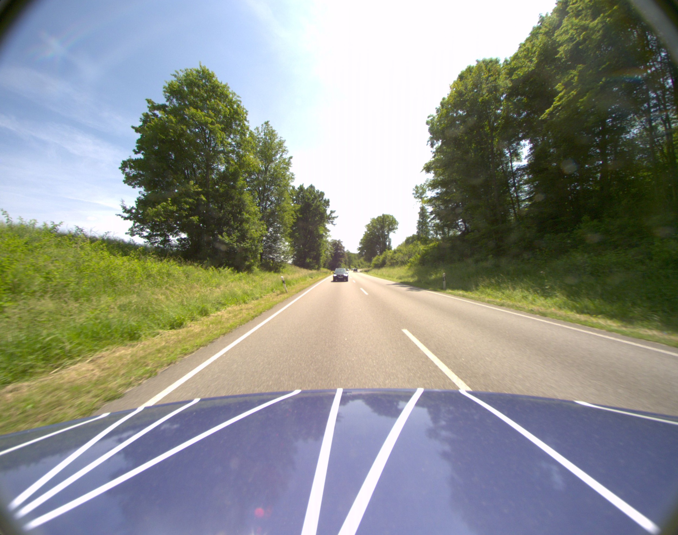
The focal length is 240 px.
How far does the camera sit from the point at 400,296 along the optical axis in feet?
42.2

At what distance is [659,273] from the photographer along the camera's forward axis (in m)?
8.51

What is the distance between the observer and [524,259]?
18188 mm

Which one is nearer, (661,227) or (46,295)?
(46,295)

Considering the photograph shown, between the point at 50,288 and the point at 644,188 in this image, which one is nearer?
the point at 50,288

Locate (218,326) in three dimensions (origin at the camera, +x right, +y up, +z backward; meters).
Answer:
(-3.64, -1.69, -7.08)

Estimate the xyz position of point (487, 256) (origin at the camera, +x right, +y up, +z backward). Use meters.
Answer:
(14.47, 1.34, -23.40)

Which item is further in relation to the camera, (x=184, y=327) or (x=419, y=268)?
(x=419, y=268)

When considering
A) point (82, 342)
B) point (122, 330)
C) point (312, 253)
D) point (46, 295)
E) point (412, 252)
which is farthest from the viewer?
point (312, 253)

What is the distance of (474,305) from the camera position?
9588 mm

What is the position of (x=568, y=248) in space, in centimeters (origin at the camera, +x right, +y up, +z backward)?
(1564, 146, -1631)

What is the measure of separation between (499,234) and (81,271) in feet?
104

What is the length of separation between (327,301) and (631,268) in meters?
12.8

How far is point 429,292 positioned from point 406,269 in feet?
93.1

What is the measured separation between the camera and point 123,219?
1614 centimetres

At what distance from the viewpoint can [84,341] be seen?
14.8ft

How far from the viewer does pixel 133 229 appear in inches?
639

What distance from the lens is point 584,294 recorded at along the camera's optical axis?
9.42 metres

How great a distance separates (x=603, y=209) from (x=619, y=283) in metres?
16.4

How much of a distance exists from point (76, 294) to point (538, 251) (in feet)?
86.0

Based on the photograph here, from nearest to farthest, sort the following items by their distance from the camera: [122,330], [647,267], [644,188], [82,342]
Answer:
[82,342] < [122,330] < [647,267] < [644,188]

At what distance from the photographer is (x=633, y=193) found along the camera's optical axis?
17.5 metres

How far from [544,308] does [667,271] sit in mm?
4301
